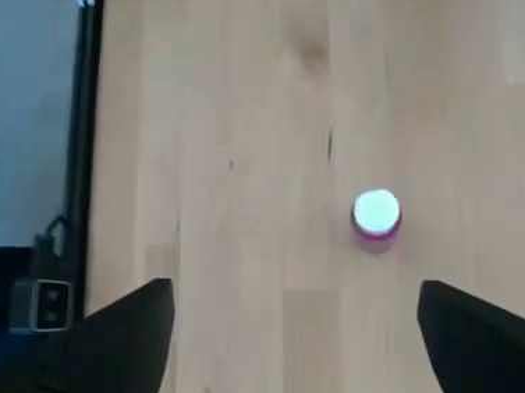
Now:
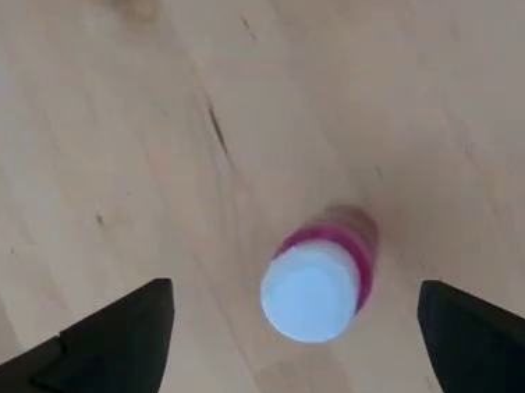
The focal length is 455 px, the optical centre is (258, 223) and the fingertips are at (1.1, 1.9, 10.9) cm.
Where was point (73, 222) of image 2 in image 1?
[213, 161]
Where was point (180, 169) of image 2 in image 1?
[297, 157]
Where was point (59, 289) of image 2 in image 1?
[181, 195]
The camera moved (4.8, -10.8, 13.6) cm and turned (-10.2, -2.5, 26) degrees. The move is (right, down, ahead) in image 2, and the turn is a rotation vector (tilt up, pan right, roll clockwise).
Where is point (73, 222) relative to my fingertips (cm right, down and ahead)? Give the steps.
In image 1: (213, 161)
Lens distortion: small
Without the rotation = (213, 161) rotated by (10.2, 2.5, -26) degrees = (189, 102)
Disparity in y = 102 − 222 = -120 px
Pixels from centre = 102 − 223 = -121 px
Depth = (focal length × move down − pixels from centre × move ahead) / disparity = (455 × (-10.8) − (-121) × 13.6) / (-120) = (-4914 − (-1645.6)) / (-120) = -3268.4 / (-120) = 27.2 cm
Right of the camera = (x − centre x) × depth / focal length = (73 − 258) × 27.2 / 455 = -11.1 cm
Down from the camera = (y − centre y) × depth / focal length = (222 − 223) × 27.2 / 455 = -0.1 cm
Offset = (right, down, depth) − fingertips = (-11.1, -0.1, 27.2) − (1.1, 1.9, 10.9) = (-12.2, -2.0, 16.3) cm
Between the fingers? no
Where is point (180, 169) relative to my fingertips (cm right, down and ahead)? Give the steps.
In image 1: (297, 157)
Lens distortion: small
Without the rotation = (297, 157) rotated by (10.2, 2.5, -26) degrees = (265, 58)
Disparity in y = 58 − 169 = -111 px
Pixels from centre = 58 − 223 = -165 px
Depth = (focal length × move down − pixels from centre × move ahead) / disparity = (455 × (-10.8) − (-165) × 13.6) / (-111) = (-4914 − (-2244)) / (-111) = -2670 / (-111) = 24.1 cm
Right of the camera = (x − centre x) × depth / focal length = (180 − 258) × 24.1 / 455 = -4.1 cm
Down from the camera = (y − centre y) × depth / focal length = (169 − 223) × 24.1 / 455 = -2.9 cm
Offset = (right, down, depth) − fingertips = (-4.1, -2.9, 24.1) − (1.1, 1.9, 10.9) = (-5.2, -4.8, 13.2) cm
Between the fingers? no
